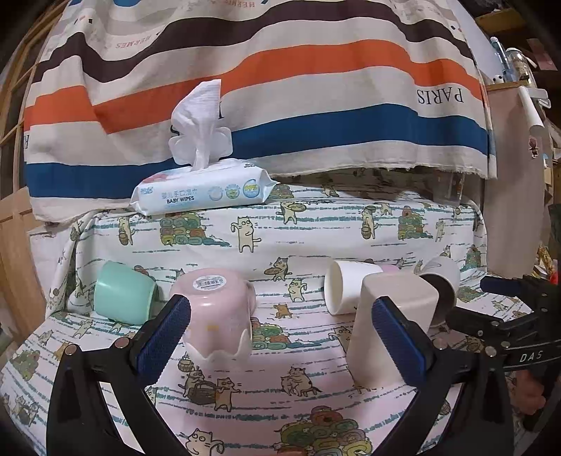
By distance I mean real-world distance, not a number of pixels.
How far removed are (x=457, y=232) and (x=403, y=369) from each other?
48.8 centimetres

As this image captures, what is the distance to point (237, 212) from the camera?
0.300m

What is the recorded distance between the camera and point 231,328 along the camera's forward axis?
0.607ft

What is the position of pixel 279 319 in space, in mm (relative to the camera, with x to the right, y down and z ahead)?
(0, 117, 280)

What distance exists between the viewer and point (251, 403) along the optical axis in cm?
15.1

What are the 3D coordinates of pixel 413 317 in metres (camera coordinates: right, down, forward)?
(0.106, 0.066, 0.137)

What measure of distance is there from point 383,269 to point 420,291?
13.6 centimetres

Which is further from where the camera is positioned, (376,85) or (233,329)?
(376,85)

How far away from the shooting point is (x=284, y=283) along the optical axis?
1.142 ft

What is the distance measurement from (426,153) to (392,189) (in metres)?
0.124

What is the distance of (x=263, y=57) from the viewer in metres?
0.278

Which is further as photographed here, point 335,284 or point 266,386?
point 335,284

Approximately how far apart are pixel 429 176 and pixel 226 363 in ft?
2.136

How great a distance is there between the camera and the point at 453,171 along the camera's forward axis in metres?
0.315

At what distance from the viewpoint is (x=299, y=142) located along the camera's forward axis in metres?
0.351

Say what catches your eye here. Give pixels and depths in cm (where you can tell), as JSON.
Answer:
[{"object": "beige square cup", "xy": [369, 333], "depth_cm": 15.9}, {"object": "pink band", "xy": [390, 268]}, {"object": "pink cup", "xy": [217, 312], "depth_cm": 17.7}, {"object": "striped hanging cloth", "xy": [280, 87], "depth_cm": 30.6}, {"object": "mint cup", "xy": [122, 293], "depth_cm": 23.7}, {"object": "grey cup", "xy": [440, 280]}]

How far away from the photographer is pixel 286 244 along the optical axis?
30.8 cm

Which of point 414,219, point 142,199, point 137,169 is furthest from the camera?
point 414,219
